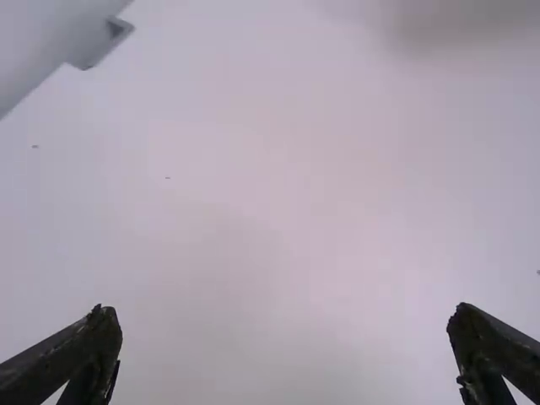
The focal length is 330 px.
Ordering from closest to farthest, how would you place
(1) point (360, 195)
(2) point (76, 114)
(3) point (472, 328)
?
(3) point (472, 328) → (1) point (360, 195) → (2) point (76, 114)

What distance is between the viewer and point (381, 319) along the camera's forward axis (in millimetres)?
183

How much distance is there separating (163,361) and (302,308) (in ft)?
0.28

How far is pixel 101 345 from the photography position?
3.34 inches

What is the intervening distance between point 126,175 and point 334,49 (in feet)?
0.64

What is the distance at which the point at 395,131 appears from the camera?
234mm

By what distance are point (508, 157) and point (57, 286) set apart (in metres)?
0.31

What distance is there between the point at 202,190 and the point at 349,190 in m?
0.10

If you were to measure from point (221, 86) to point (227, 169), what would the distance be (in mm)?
80

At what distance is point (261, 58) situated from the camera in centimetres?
27.8

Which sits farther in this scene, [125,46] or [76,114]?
[125,46]

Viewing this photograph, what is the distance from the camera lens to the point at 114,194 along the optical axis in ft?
0.77

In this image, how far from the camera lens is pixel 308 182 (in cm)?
22.4

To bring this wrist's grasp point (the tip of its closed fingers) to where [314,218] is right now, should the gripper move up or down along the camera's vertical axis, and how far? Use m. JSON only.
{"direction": "up", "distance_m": 0.026}

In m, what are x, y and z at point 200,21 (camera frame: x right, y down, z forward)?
(-0.072, -0.173, 0.307)

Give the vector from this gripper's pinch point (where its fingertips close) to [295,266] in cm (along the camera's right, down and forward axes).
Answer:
(1.1, 0.2, 10.6)

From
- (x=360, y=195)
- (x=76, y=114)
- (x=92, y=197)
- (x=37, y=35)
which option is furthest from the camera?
(x=37, y=35)

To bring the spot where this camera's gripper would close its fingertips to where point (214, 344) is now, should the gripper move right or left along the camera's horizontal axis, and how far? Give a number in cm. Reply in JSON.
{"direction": "left", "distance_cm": 3.6}

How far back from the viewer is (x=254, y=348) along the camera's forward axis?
184 millimetres

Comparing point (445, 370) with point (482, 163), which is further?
point (482, 163)

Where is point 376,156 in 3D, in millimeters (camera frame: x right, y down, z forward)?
(68, -34, 227)

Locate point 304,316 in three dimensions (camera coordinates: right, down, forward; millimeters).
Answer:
(15, 63, 188)

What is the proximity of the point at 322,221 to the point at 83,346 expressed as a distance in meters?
0.15

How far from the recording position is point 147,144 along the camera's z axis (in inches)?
9.92

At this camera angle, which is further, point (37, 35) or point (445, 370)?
point (37, 35)

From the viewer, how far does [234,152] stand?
24.0cm

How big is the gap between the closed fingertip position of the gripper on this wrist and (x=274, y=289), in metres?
0.10
